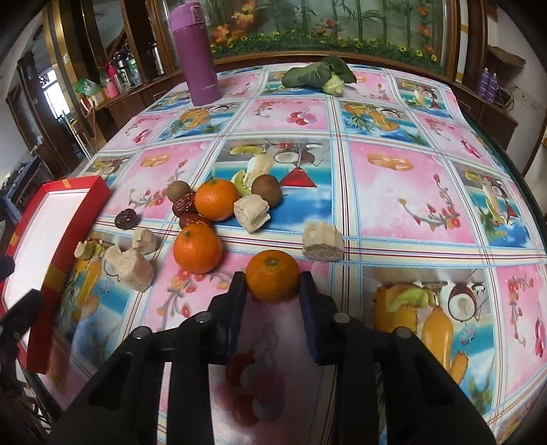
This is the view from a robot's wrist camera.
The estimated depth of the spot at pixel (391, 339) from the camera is 2.5 inches.
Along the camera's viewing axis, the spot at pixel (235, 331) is 3.1 inches out.
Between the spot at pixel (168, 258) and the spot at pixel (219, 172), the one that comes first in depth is the spot at pixel (168, 258).
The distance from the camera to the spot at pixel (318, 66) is 11.9 inches.
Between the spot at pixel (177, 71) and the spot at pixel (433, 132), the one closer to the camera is the spot at pixel (433, 132).
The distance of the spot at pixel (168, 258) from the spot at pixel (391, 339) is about 6.1 inches.
